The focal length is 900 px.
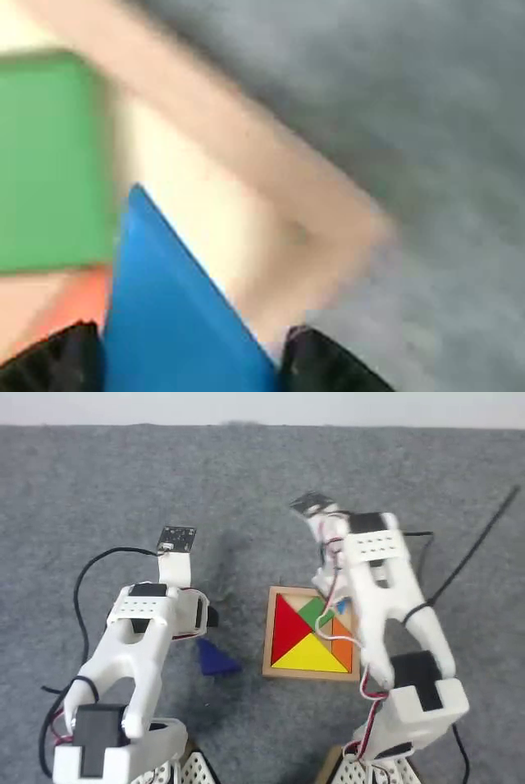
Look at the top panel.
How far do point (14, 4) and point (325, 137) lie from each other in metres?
0.06

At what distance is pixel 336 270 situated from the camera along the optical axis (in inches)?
6.42

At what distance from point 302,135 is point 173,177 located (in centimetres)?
2.4

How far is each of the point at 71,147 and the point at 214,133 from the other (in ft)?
0.08

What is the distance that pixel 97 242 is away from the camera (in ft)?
0.51

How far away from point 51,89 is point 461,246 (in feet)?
0.26

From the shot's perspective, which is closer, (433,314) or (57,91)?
(57,91)

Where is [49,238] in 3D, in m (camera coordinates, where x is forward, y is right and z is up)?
(0.155, -0.037, -0.007)

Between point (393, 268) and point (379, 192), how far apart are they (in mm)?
16

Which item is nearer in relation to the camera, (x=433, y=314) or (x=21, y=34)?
(x=21, y=34)

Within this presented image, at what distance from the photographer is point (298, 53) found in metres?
0.15

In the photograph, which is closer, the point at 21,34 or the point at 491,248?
the point at 21,34

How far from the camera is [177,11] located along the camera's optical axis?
0.15 metres

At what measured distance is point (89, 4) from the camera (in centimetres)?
14.1

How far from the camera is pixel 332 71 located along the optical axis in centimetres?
15.7

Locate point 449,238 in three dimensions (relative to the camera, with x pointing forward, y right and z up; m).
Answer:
(0.171, 0.034, -0.008)

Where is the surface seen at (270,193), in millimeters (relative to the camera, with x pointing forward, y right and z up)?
(156, 1, 0)

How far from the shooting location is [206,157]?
160 mm

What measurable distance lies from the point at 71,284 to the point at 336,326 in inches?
2.07

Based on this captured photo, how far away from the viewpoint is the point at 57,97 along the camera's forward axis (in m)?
0.15

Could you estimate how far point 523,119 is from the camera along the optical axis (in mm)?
162
